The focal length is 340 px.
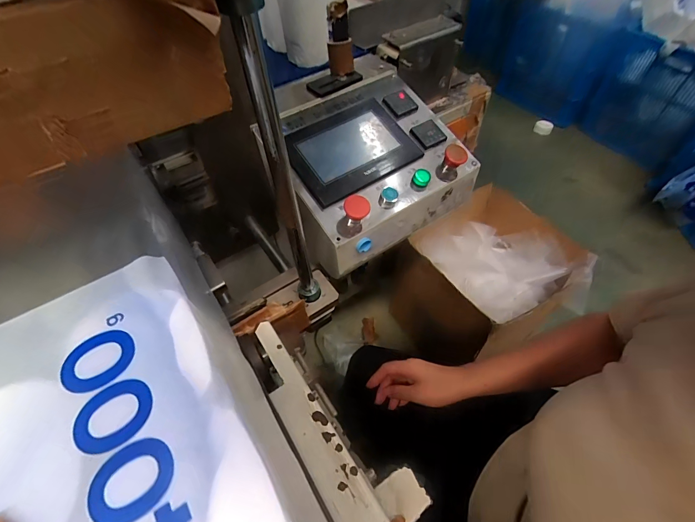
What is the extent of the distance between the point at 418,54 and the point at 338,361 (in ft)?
3.087

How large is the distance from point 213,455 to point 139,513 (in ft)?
0.124

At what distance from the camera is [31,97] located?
171 mm

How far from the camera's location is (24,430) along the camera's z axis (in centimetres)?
17.8

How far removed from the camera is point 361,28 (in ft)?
2.463

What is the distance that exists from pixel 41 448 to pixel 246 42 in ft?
0.893

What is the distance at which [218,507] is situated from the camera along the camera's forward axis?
6.26 inches

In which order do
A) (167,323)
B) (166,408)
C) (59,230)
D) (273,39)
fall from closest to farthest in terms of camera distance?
1. (166,408)
2. (167,323)
3. (59,230)
4. (273,39)

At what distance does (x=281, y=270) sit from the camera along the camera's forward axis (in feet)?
1.968

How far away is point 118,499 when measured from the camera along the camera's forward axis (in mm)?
161

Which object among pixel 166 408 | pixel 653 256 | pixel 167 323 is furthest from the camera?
pixel 653 256

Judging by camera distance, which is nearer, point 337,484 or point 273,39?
point 337,484

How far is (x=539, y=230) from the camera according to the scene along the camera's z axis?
3.333 feet

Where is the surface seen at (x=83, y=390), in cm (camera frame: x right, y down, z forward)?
(-14.6, 7.1, 18.8)

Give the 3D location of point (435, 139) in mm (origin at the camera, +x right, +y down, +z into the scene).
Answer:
(154, -213, 598)

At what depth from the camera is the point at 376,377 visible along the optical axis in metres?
0.519

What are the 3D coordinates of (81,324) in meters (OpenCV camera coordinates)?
(-0.164, 0.039, 0.210)

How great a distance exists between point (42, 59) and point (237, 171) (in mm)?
441

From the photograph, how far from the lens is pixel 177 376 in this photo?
191 millimetres

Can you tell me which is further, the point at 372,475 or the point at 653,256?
the point at 653,256

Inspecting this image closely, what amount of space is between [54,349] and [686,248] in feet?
6.395

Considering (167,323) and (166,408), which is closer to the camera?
(166,408)

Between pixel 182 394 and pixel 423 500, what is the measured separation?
247 millimetres
